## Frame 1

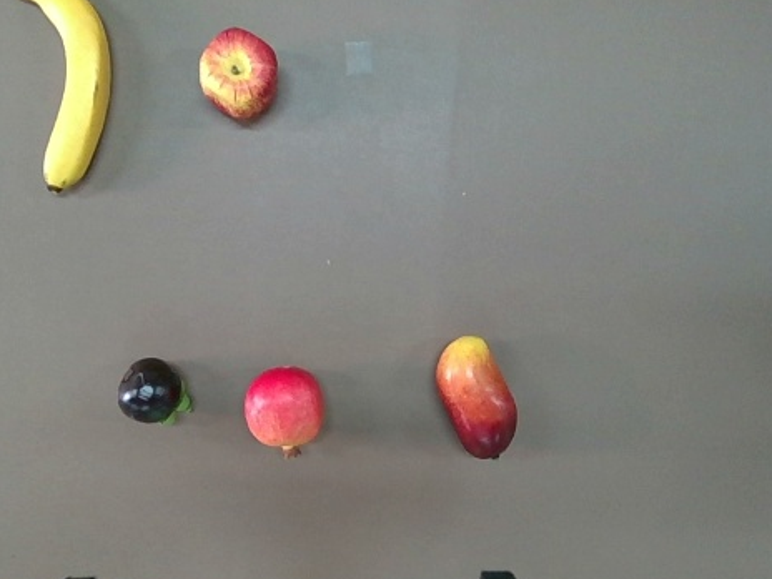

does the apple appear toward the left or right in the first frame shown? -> left
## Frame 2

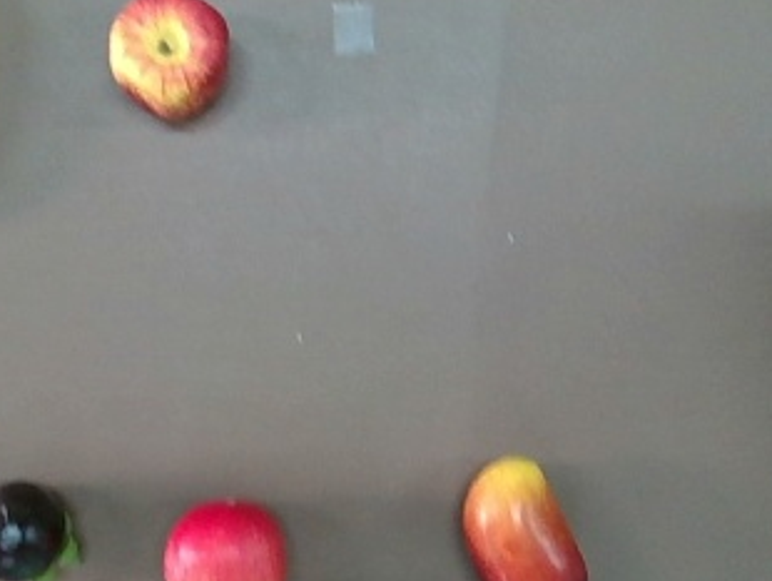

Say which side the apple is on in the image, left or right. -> left
